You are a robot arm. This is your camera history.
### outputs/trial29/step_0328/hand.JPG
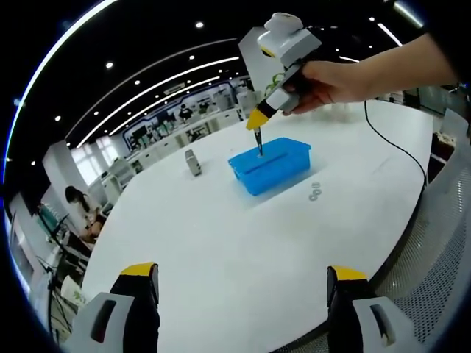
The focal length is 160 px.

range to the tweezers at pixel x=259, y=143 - 27 cm
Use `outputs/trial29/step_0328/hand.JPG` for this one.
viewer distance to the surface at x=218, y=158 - 58 cm
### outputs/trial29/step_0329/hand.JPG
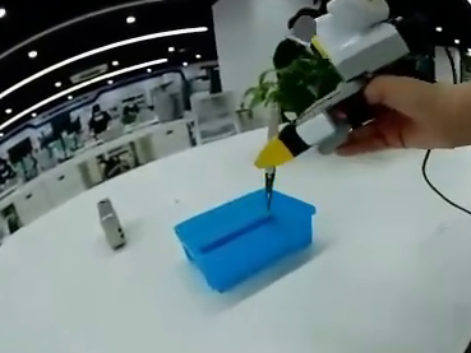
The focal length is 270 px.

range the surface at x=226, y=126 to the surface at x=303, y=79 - 238 cm
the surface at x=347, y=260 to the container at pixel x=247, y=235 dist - 16 cm
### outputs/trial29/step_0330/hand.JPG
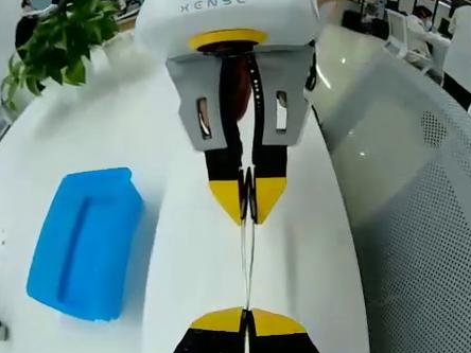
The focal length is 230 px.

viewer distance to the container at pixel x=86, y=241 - 23 cm
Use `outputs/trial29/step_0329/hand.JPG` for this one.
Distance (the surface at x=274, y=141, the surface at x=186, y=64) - 544 cm
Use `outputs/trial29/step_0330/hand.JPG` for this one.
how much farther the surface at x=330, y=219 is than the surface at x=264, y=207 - 8 cm
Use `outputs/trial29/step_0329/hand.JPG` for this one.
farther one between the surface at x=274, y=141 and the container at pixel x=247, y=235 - the container at pixel x=247, y=235
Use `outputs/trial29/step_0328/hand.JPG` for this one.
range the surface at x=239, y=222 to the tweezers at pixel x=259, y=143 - 14 cm
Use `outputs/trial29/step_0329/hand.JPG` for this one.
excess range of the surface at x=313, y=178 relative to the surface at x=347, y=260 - 29 cm
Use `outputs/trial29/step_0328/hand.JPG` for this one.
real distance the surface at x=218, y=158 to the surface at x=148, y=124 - 543 cm
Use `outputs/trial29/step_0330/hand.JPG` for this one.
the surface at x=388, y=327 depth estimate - 16 cm
